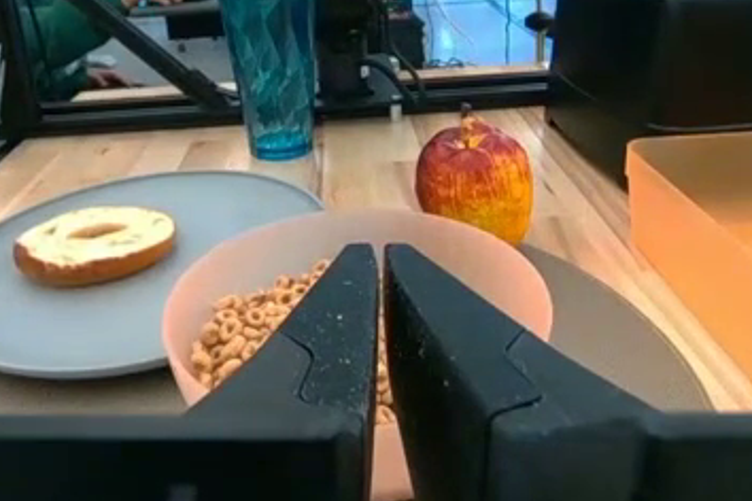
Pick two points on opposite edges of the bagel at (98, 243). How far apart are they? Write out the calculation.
Actual span: about 10.6 cm
Edge pixels: (16, 259), (175, 230)
Span in the image = sqrt((175 - 16)^2 + (259 - 230)^2) = 162 px
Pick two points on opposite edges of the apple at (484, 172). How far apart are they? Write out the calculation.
Actual span: about 7.0 cm
Edge pixels: (424, 150), (529, 189)
Span in the image = sqrt((529 - 424)^2 + (189 - 150)^2) = 112 px
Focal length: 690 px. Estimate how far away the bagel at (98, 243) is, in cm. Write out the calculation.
Depth = focal length * actual span / span in the image = 690 * 10.6 / 162 = 45.1 cm
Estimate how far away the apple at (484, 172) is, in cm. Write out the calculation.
Depth = focal length * actual span / span in the image = 690 * 7.0 / 112 = 43.1 cm
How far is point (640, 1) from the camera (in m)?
0.504
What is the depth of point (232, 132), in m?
0.741
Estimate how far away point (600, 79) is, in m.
0.575
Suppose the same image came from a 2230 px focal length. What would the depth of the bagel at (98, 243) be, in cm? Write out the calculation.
Depth = focal length * actual span / span in the image = 2230 * 10.6 / 162 = 145.9 cm
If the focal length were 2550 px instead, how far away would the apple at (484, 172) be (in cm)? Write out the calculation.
Depth = focal length * actual span / span in the image = 2550 * 7.0 / 112 = 159.4 cm
